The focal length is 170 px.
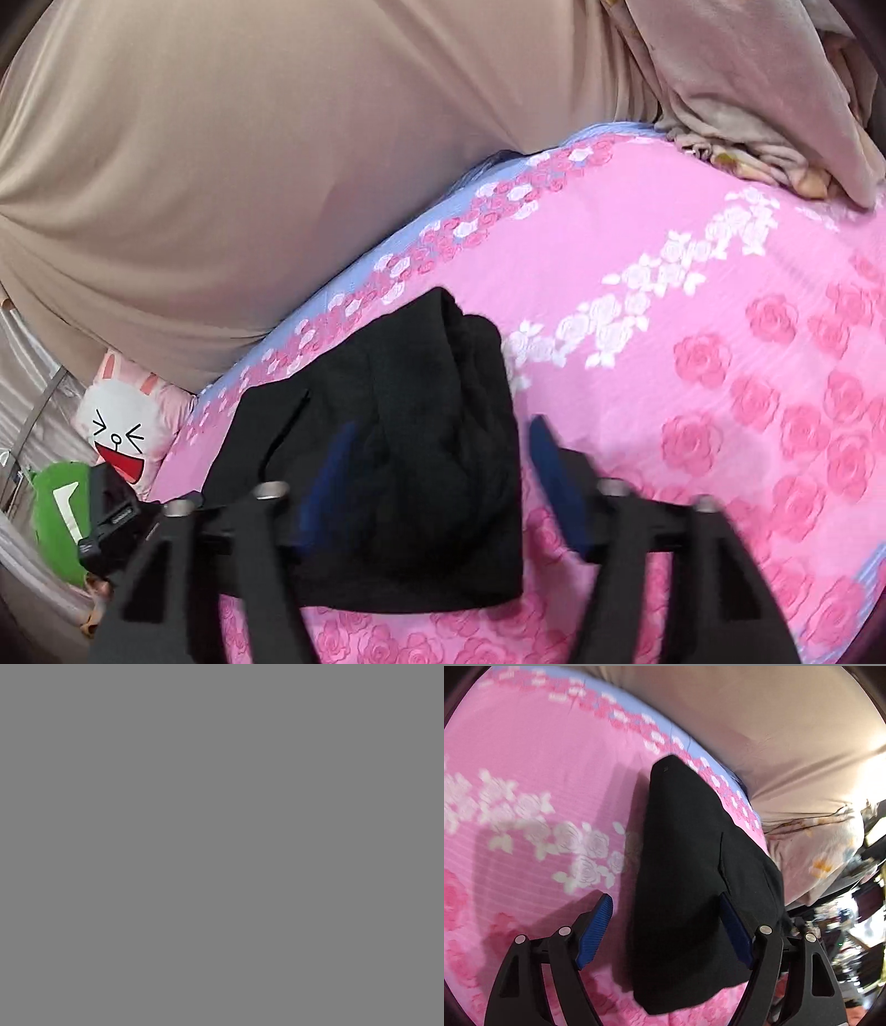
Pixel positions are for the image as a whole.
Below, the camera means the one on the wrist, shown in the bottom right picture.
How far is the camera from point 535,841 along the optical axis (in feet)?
0.316

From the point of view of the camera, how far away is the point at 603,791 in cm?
15.6

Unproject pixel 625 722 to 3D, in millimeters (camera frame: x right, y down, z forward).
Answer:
(-70, -222, 230)

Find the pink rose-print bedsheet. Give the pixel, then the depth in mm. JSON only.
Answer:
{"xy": [527, 783], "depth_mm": 99}

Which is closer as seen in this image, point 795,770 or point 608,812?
point 608,812

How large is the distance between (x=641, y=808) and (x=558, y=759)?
10.8 centimetres

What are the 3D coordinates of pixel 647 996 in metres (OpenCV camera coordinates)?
(-0.013, 0.110, 0.094)

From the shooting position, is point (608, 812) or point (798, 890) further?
point (798, 890)

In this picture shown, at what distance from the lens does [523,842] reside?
0.089 meters

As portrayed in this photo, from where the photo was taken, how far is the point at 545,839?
0.102 metres

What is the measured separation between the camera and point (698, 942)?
0.364 feet

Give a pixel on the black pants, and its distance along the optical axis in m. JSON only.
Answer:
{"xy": [687, 887], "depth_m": 0.123}

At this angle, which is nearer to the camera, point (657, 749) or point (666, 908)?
point (666, 908)

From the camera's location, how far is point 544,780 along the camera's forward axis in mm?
112

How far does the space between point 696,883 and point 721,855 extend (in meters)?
0.049

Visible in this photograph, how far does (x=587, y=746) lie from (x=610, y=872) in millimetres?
149

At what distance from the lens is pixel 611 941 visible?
0.367ft

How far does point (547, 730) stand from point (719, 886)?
0.244 meters

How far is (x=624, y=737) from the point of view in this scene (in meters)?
0.213
